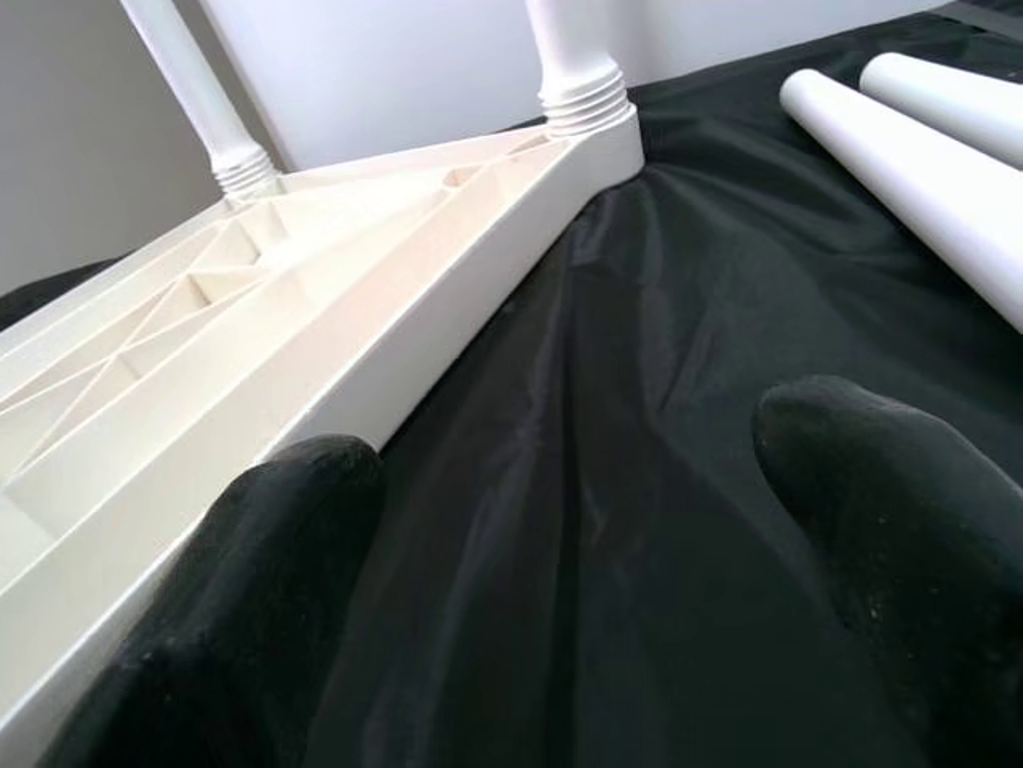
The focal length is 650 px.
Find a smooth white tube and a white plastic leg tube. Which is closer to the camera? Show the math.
Smooth white tube: pixel (584, 100), depth: about 33.8 cm
White plastic leg tube: pixel (911, 92), depth: about 28.0 cm
Comparison: 28.0 < 33.8
Answer: white plastic leg tube
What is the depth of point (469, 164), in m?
0.383
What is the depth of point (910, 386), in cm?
16.7
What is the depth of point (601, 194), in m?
0.351
